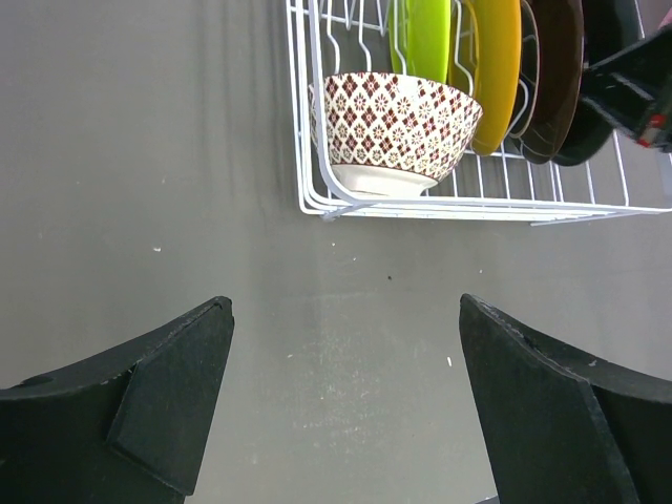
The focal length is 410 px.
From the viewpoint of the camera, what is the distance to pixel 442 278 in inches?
14.49

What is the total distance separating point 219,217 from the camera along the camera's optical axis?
300 mm

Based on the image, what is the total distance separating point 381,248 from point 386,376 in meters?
0.105

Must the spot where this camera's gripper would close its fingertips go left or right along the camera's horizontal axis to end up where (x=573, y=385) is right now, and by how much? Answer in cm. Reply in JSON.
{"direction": "right", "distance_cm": 4.1}

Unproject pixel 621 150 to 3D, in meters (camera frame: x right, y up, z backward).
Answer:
(0.348, 0.127, -0.505)

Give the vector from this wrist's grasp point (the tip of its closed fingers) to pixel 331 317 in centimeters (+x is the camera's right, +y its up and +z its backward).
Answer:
(-0.9, -3.1, -17.2)

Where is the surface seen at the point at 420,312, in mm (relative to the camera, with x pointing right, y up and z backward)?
(68, -51, -353)

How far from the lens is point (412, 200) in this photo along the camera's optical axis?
26.0 centimetres

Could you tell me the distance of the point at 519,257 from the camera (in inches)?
16.06

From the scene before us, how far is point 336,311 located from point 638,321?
37.3cm

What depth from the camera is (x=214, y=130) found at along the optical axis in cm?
30.9

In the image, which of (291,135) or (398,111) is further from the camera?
(291,135)

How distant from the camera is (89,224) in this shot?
0.874 feet

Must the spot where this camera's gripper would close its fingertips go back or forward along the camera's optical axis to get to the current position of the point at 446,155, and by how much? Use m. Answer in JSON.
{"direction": "forward", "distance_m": 0.095}

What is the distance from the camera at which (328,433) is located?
1.000 feet

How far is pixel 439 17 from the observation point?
254mm

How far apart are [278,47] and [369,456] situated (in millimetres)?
338

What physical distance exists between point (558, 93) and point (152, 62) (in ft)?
1.002

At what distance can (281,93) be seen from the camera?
0.337 m

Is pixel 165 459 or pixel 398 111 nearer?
pixel 165 459

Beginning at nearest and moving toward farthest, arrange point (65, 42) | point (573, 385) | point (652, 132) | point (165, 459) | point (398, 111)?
point (573, 385) < point (165, 459) < point (398, 111) < point (652, 132) < point (65, 42)

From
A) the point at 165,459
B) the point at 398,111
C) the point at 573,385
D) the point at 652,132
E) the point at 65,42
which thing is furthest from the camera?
the point at 65,42

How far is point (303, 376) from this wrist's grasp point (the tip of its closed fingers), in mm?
174

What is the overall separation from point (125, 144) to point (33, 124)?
0.054m

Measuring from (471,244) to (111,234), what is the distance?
0.984 feet

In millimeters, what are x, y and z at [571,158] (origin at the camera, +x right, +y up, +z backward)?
(205, 84, -362)

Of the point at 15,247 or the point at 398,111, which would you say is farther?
the point at 15,247
